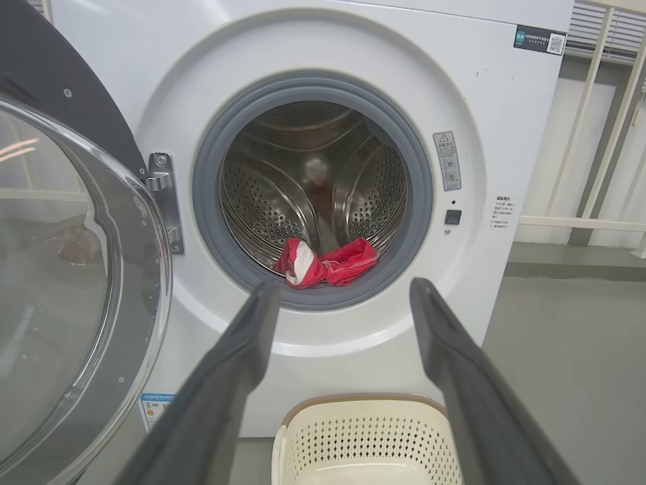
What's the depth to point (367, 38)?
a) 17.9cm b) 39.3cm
b) 39.3cm
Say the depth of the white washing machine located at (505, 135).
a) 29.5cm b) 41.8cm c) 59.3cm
b) 41.8cm
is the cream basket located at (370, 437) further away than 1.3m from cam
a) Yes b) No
b) No
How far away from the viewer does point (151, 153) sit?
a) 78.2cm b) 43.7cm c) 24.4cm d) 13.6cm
b) 43.7cm
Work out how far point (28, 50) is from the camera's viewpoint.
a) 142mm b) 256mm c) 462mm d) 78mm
b) 256mm
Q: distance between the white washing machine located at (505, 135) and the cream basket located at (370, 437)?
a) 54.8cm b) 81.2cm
a) 54.8cm
